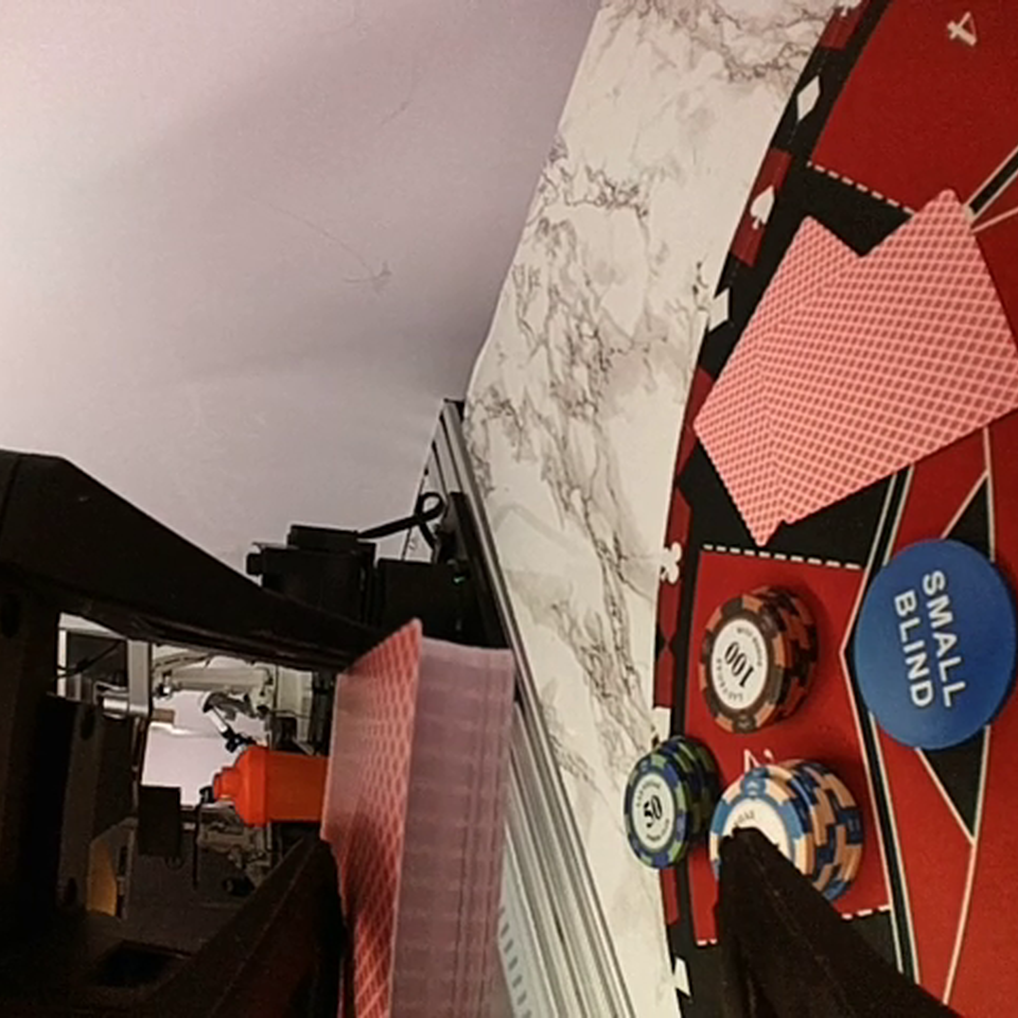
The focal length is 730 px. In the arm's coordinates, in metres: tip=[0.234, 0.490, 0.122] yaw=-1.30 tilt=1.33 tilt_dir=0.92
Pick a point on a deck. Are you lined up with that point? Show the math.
Deck: at (425, 828)
Where the gripper would land if lowered straight down: (530, 873)
Gap right in the image: about 0.014 m (as if seen from straight overhead; perspective puts the point's pixel left of the landing spot)
Gap up in the image: about 0.006 m
Image right, in the arm's axes = (cos(yaw), sin(yaw)) = (cos(-1.30), sin(-1.30)) = (0.267, -0.964)
Image up, in the arm's axes = (-sin(yaw), cos(yaw)) = (0.964, 0.267)
Move = gap right * image right + gap up * image up = 0.014 * (0.267, -0.964) + 0.006 * (0.964, 0.267) = (0.010, -0.012) m
Target = tip + move = (0.234, 0.490) + (0.010, -0.012) = (0.244, 0.478) m
Distance to move = sqrt(0.010^2 + (-0.012)^2) = 0.016 m
Lined up (within 0.02 m)? 0.016 < 0.02, so yes
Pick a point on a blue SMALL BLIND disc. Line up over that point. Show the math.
Blue SMALL BLIND disc: at (940, 643)
Where the gripper would land if lowered straight down: (530, 873)
Gap right in the image: about -0.001 m
Gap up in the image: about 0.039 m
Image right, in the arm's axes = (cos(yaw), sin(yaw)) = (cos(-1.30), sin(-1.30)) = (0.267, -0.964)
Image up, in the arm's axes = (-sin(yaw), cos(yaw)) = (0.964, 0.267)
Move = gap right * image right + gap up * image up = -0.001 * (0.267, -0.964) + 0.039 * (0.964, 0.267) = (0.037, 0.011) m
Target = tip + move = (0.234, 0.490) + (0.037, 0.011) = (0.271, 0.501) m
Distance to move = sqrt(0.037^2 + 0.011^2) = 0.039 m
Already lined up (within 0.02 m)? 0.039 >= 0.02, so no
